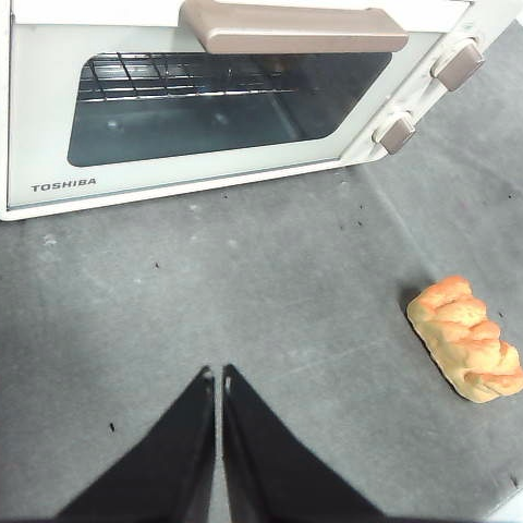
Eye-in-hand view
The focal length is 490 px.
the bread how wide
Report lengths in mm. 57 millimetres
The bread is how far from the camera (mm)? 391 millimetres
